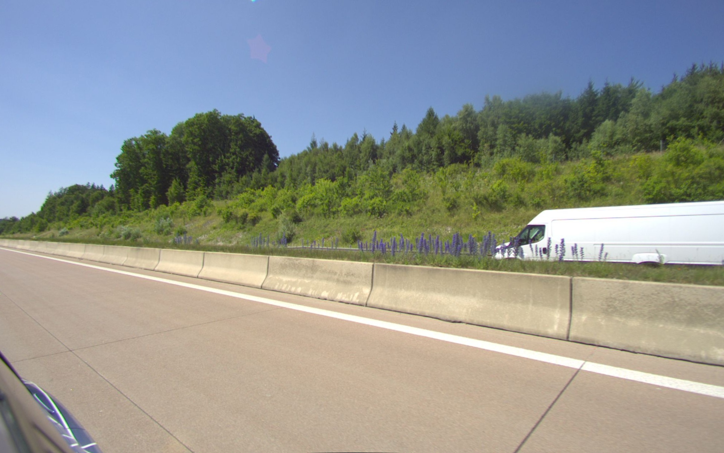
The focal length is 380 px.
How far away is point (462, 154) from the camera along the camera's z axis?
214ft

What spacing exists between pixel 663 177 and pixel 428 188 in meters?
25.6

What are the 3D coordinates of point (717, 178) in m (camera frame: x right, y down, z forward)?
(25.96, -3.26, 27.02)

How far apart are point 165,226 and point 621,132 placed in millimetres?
79382

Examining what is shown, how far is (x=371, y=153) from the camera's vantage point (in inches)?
3068

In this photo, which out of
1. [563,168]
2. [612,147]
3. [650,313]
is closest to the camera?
[650,313]

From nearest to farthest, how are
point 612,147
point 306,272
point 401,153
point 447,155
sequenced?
point 306,272 < point 612,147 < point 447,155 < point 401,153

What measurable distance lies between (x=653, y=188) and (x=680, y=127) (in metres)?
28.3

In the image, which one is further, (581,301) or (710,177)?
(710,177)

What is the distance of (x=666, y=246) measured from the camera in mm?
11125

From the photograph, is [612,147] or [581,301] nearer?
[581,301]

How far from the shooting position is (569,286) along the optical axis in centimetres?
514

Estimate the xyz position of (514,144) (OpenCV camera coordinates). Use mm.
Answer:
(24713, -12204, 58730)

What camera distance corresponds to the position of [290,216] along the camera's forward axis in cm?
5348

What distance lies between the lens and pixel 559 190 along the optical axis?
106 feet

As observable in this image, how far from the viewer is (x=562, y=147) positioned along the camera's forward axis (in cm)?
5342

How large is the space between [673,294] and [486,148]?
60.9 metres

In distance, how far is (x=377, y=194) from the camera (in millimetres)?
48438

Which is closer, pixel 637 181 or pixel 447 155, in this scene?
pixel 637 181

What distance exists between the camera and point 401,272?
6.96 metres

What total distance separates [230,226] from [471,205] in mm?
42078

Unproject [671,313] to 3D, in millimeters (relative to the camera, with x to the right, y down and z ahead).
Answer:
(3706, 1005, 4420)

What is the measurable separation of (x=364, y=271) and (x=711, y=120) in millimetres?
59300
